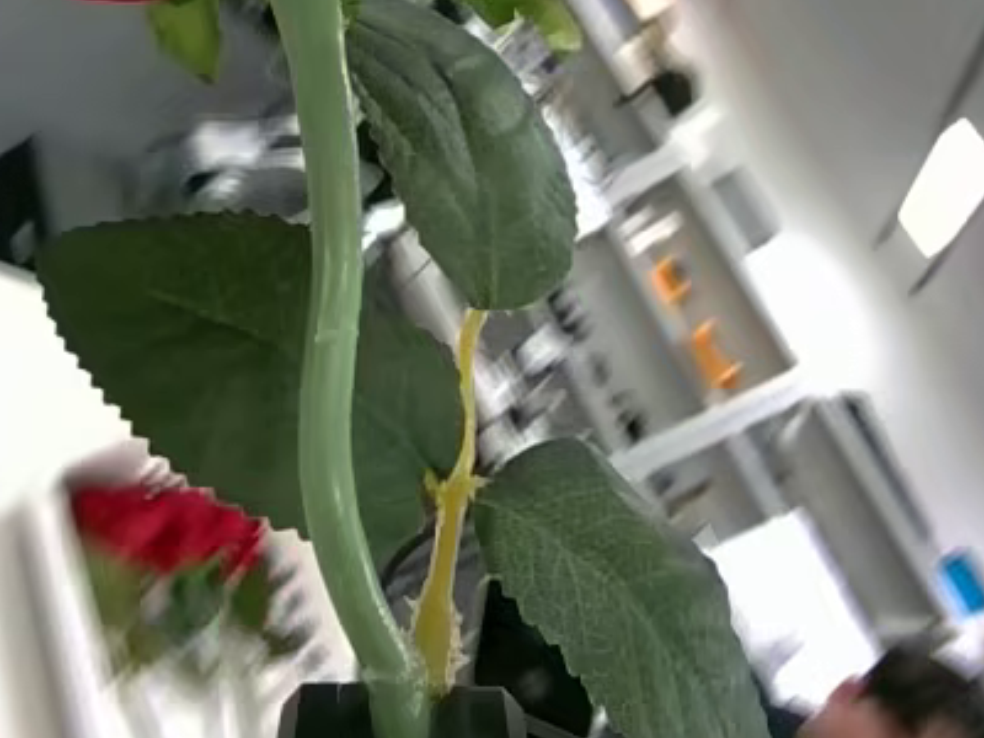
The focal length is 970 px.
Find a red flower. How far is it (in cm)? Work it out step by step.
Position in the image: (175, 530)
Edge pixels: (162, 571), (169, 490)
Size in the image = √((169 - 162)² + (571 - 490)²) = 81 px
Actual size ≈ 5.7 cm
Depth = focal length × actual size / size in the image = 970 × 5.7 / 81 = 68.3 cm
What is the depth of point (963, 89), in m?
3.828
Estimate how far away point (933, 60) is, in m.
3.942
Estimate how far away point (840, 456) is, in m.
5.078
